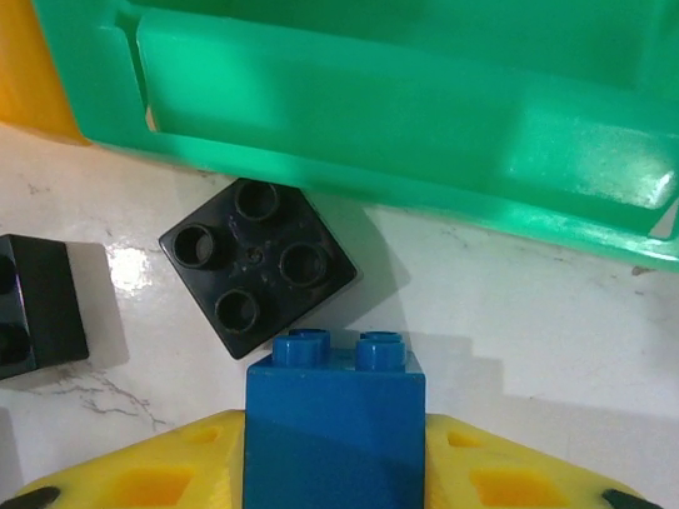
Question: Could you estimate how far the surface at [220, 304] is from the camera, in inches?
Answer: 4.0 in

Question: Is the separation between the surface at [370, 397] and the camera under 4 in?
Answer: Yep

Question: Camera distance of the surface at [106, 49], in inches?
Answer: 3.1 in

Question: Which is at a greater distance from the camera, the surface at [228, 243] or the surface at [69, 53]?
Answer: The surface at [228, 243]

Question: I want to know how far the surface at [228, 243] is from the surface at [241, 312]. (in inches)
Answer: 0.6 in

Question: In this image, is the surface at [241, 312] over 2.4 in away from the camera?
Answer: Yep

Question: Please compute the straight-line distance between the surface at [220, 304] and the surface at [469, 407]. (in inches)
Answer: 2.4 in

